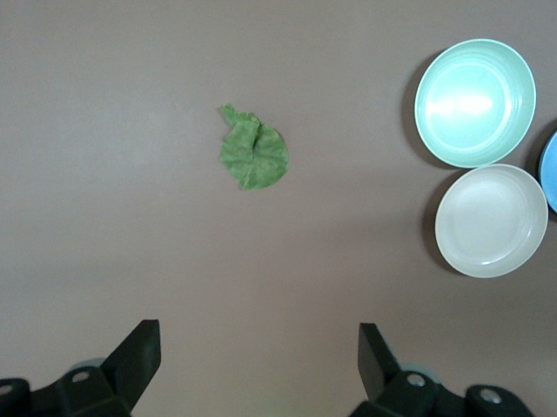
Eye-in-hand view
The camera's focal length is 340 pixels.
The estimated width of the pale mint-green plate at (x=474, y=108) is 19.7 cm.
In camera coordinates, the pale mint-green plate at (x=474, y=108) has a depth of 55.3 cm.
